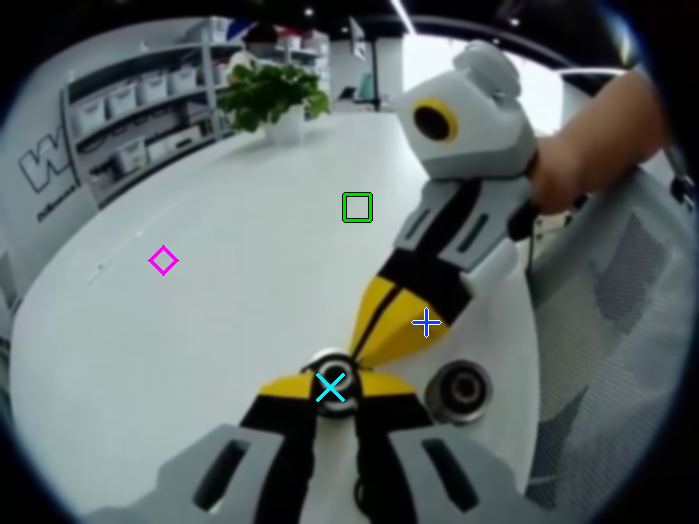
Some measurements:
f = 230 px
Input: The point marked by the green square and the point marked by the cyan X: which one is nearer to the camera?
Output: the point marked by the cyan X
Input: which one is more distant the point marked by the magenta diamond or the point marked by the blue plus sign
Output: the point marked by the magenta diamond
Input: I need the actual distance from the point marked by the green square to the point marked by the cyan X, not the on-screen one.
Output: 239 millimeters
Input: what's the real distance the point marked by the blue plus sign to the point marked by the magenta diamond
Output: 314 millimeters
